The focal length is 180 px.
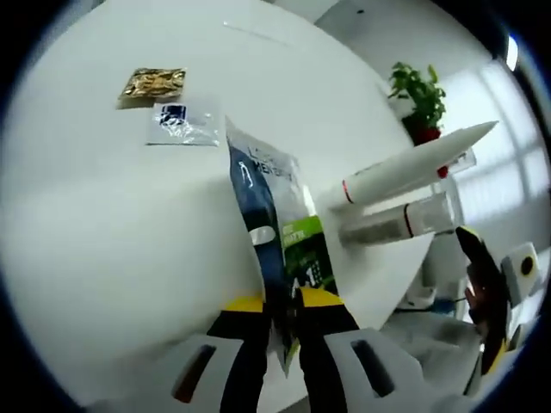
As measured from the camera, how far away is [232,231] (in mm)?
134

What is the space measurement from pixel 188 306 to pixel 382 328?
277 mm

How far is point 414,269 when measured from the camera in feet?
1.038

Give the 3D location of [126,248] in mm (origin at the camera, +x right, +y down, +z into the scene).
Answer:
(-103, 29, 88)

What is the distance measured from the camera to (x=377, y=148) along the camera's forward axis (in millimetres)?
343

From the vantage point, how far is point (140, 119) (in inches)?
4.35

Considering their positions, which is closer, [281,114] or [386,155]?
[281,114]

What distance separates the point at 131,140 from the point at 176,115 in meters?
0.047

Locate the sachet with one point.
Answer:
(277, 231)

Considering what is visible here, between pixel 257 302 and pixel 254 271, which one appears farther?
pixel 254 271

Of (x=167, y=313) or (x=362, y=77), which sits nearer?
(x=167, y=313)

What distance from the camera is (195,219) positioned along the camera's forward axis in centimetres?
12.1

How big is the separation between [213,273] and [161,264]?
0.126 feet

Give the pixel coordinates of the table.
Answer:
(103, 249)

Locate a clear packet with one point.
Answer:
(178, 122)

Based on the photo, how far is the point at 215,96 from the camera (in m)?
0.158

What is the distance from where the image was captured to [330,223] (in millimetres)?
193

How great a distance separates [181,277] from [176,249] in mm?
19

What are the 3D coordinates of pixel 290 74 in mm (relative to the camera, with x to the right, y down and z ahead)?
(19, -218, 247)

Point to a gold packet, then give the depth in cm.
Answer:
[152, 83], 12.0 cm

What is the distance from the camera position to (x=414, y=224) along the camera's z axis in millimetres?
122
